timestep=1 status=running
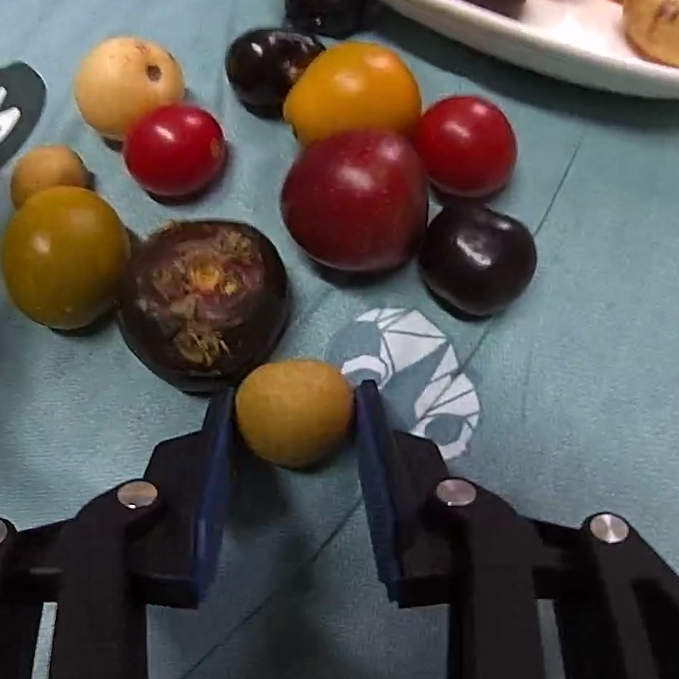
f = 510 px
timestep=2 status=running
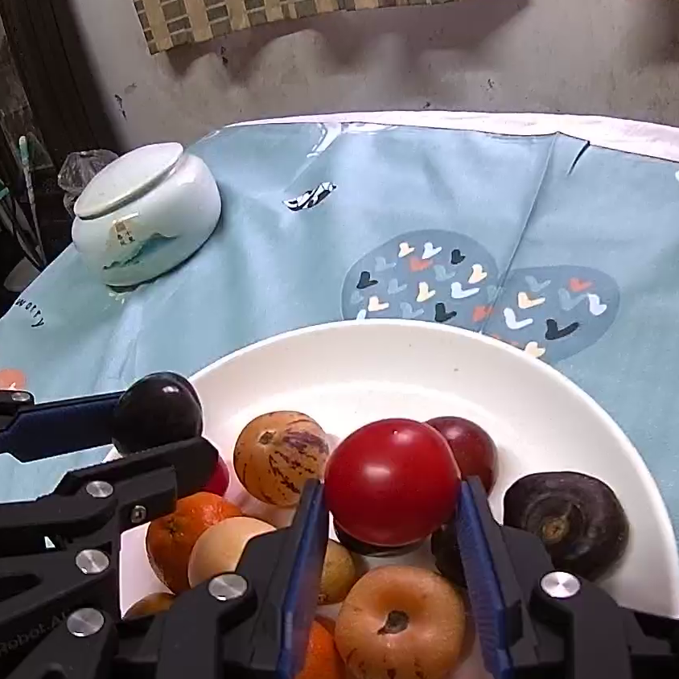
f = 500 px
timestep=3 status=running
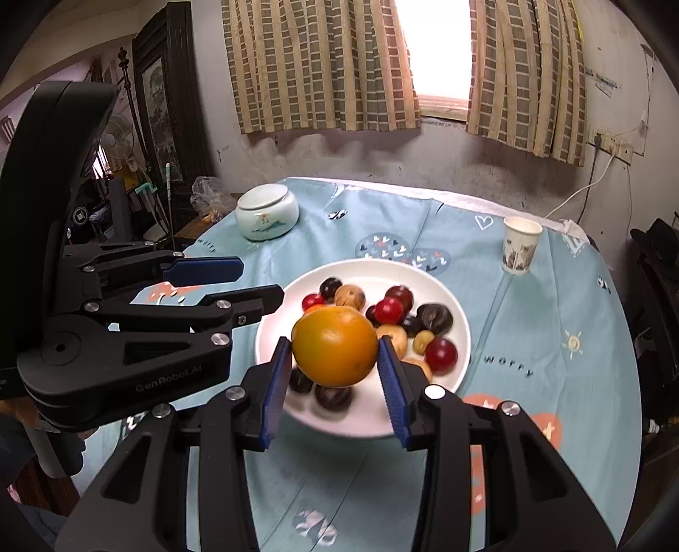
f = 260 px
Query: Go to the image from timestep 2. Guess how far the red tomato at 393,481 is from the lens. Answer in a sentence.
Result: The red tomato at 393,481 lies at roughly 10.8 centimeters from the camera.
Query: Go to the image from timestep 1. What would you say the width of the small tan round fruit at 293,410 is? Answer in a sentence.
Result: Width-wise, the small tan round fruit at 293,410 comes in at 2.7 centimeters.
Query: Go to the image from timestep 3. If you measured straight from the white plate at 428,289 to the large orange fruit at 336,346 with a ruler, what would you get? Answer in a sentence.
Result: The actual distance between the white plate at 428,289 and the large orange fruit at 336,346 is close to 27.3 centimeters.
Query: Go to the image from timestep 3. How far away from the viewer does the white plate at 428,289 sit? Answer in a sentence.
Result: From the look of it, the white plate at 428,289 is 34.4 centimeters from the camera.
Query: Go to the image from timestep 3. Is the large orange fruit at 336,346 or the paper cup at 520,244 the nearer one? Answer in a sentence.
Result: In the depth comparison of the large orange fruit at 336,346 and the paper cup at 520,244, the closer one is the large orange fruit.
